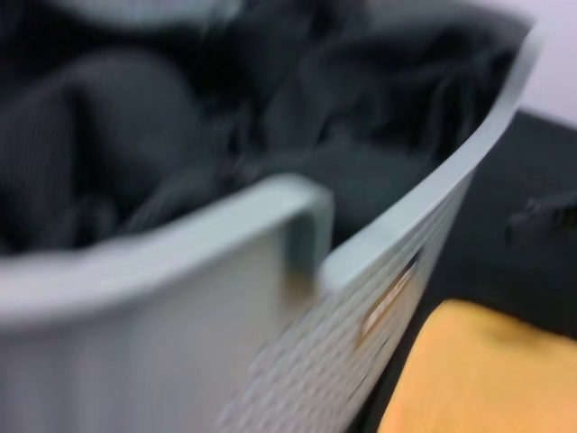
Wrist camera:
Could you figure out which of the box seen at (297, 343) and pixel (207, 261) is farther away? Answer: The box seen at (297, 343).
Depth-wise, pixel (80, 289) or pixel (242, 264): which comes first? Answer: Pixel (80, 289).
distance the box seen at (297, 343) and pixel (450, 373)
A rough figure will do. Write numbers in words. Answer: Nine inches.
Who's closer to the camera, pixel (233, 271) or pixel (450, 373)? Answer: Pixel (233, 271).
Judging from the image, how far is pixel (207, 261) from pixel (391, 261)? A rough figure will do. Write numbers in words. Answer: Five inches.
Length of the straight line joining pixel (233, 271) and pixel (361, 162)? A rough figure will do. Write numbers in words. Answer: Six inches.
